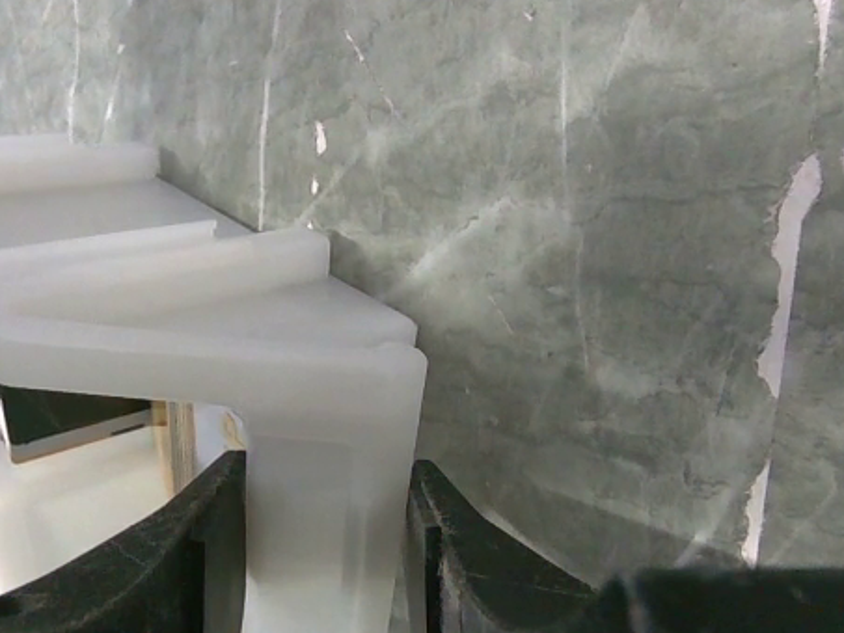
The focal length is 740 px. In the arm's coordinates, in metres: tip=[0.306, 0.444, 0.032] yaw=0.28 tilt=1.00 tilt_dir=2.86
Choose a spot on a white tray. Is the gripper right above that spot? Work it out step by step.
White tray: pixel (123, 259)
Going straight down, the gripper lands at: (423, 437)
Gap right in the image ≈ -0.039 m
Gap up in the image ≈ 0.039 m
Image right, in the arm's axes = (cos(yaw), sin(yaw)) = (cos(0.28), sin(0.28)) = (0.961, 0.276)
Image up, in the arm's axes = (-sin(yaw), cos(yaw)) = (-0.276, 0.961)
Move = gap right · image right + gap up · image up = -0.039 · (0.961, 0.276) + 0.039 · (-0.276, 0.961) = (-0.048, 0.027) m
Target = tip + move = (0.306, 0.444) + (-0.048, 0.027) = (0.258, 0.471) m
Length of the move = √((-0.048)² + 0.027²) = 0.055 m
Lined up (within 0.02 m)? 0.055 ≥ 0.02, so no
